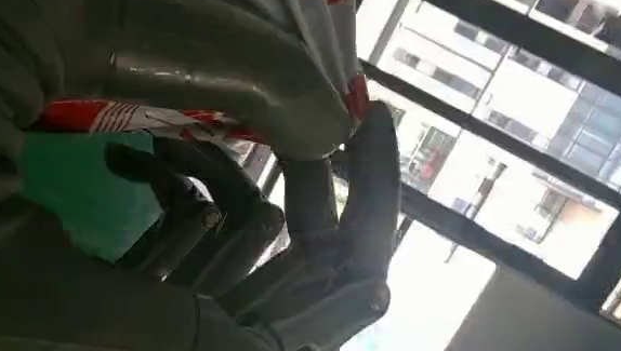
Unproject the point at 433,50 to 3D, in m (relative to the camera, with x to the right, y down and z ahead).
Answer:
(0.670, -0.681, 2.528)

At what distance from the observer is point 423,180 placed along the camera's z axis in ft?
8.543

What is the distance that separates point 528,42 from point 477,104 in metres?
0.387

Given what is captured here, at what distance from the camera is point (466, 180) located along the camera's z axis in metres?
2.506

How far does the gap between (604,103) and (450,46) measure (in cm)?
82.0

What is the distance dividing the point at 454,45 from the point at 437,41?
97mm

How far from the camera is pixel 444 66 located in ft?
8.245

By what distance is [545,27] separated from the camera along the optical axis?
2.271 m

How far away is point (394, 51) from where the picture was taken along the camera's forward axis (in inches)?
103.03

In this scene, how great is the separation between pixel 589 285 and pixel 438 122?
1.148 m

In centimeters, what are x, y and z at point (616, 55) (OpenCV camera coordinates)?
(147.8, -58.3, 216.3)

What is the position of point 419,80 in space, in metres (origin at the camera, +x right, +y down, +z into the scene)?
(0.604, -0.525, 2.574)

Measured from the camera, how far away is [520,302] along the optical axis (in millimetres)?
2303

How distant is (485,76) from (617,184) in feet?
2.807

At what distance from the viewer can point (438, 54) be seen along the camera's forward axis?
8.265 feet

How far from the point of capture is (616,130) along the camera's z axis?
2.183 metres

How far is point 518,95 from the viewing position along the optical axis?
236.9 cm

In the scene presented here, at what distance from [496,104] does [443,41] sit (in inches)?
17.47
